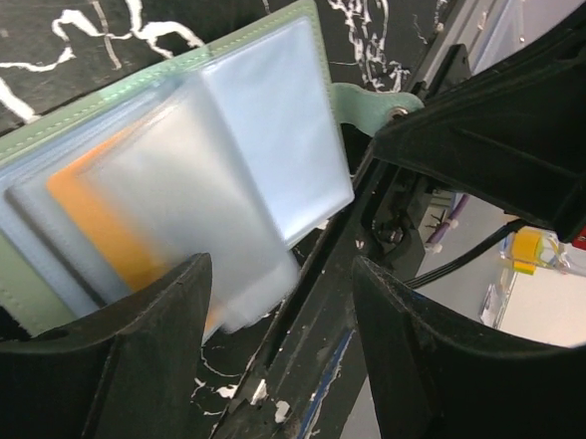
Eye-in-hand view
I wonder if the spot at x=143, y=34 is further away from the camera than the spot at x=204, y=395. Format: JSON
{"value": false}
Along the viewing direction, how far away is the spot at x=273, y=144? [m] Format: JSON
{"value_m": 0.166}
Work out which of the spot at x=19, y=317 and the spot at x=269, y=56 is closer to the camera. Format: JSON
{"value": "spot at x=19, y=317"}
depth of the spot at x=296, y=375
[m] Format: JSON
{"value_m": 0.246}
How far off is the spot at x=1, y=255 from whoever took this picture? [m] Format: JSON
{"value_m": 0.111}
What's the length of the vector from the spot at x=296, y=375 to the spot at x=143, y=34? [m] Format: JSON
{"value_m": 0.206}
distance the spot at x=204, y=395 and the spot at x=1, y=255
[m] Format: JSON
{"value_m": 0.112}
